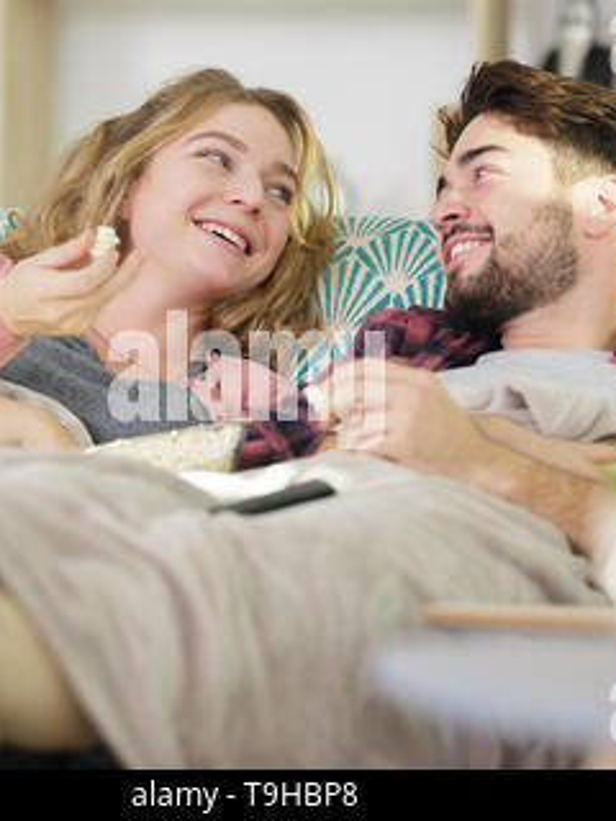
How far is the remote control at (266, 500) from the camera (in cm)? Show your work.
Opposite edges: (216, 513), (328, 483)
True span across the view ≈ 8.5 cm
Apparent span = √((328 − 216)² + (513 − 483)²) = 116 px
Focal length ≈ 2650 px
Depth = focal length × true span / apparent span = 2650 × 8.5 / 116 = 194.2 cm
